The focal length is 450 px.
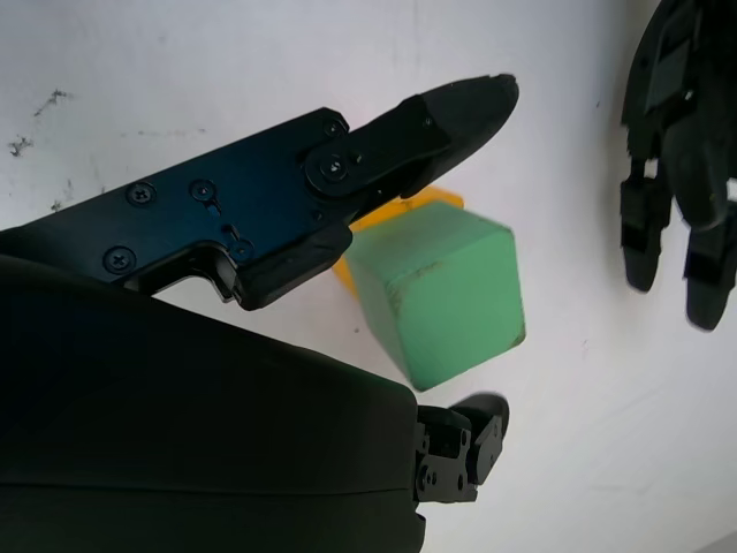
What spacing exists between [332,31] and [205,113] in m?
0.082

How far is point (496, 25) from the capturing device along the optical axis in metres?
0.275

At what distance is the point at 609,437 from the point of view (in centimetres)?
45.4

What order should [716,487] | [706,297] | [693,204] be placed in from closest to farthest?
1. [693,204]
2. [706,297]
3. [716,487]

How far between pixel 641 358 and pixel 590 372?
0.063 m

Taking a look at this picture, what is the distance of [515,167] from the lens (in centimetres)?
31.3

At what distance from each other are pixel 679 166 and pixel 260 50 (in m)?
0.248

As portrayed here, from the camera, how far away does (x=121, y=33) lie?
0.701ft

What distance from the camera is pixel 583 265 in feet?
1.200

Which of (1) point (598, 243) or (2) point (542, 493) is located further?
(2) point (542, 493)

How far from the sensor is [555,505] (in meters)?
0.462

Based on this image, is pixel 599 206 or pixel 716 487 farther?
pixel 716 487

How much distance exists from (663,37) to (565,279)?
0.175 metres

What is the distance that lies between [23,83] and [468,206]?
9.95 inches

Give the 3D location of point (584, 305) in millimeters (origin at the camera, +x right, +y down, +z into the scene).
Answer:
(175, 24, 382)

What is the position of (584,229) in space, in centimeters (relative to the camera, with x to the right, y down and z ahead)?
(16.2, -3.8, 35.4)

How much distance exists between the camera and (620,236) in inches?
14.52

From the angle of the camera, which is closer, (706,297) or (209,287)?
(209,287)

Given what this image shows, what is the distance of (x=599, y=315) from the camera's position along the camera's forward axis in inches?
15.41

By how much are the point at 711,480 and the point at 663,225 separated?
1.341 ft

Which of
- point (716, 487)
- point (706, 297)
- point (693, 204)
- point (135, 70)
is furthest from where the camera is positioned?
point (716, 487)

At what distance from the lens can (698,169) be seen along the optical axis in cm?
25.6

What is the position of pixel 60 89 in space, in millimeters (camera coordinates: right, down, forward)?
(-151, -90, 213)
